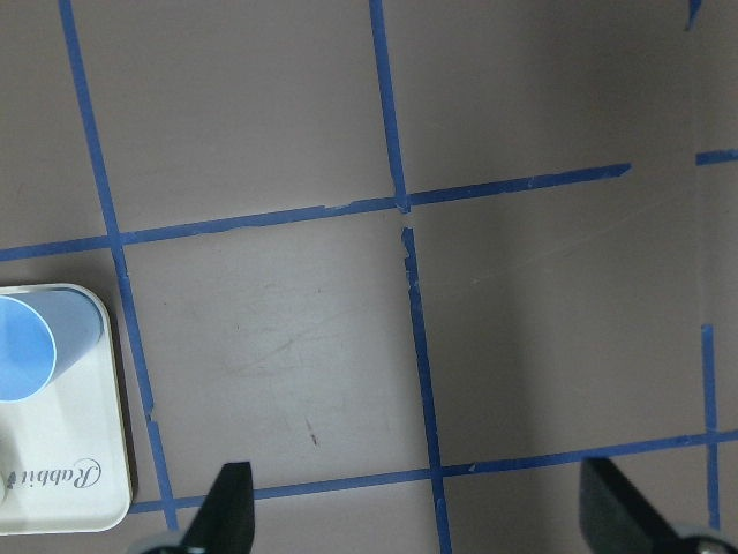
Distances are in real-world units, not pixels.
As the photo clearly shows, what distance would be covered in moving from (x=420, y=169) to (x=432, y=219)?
0.042m

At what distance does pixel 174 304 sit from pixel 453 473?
0.924 ft

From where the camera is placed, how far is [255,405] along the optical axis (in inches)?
18.20

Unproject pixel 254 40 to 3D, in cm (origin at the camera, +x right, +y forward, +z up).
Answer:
(-9.2, 41.6, 18.6)

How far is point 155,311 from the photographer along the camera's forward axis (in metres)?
0.450

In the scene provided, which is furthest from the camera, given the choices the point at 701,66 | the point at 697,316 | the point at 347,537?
the point at 347,537

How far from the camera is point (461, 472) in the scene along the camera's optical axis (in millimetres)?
470

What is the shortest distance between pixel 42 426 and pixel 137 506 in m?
0.109

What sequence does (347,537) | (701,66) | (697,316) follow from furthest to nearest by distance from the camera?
(347,537) → (697,316) → (701,66)

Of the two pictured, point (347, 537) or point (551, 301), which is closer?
point (551, 301)

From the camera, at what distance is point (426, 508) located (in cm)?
47.5

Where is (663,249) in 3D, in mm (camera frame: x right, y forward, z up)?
(239, 439, 24)

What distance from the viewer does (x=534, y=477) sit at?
470 mm

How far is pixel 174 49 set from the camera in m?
0.418

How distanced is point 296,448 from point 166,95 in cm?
31.2

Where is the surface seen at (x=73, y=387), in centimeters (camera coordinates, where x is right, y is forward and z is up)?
(-25.7, 45.9, -9.3)

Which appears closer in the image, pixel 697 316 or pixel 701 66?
pixel 701 66

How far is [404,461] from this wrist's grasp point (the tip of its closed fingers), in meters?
0.325

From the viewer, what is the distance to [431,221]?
43.7cm

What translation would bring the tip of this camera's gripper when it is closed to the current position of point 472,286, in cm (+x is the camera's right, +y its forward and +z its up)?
(7.1, 28.5, 5.1)

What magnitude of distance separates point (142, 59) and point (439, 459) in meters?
0.411

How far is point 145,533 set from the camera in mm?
481

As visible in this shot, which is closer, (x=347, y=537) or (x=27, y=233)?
(x=27, y=233)

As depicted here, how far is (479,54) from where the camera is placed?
0.417m

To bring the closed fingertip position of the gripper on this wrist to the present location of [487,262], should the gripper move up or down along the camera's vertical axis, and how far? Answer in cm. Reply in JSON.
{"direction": "up", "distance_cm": 7.1}

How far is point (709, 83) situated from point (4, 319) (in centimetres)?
58.0

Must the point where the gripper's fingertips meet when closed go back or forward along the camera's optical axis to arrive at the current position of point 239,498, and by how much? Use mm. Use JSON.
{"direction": "back", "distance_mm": 29}
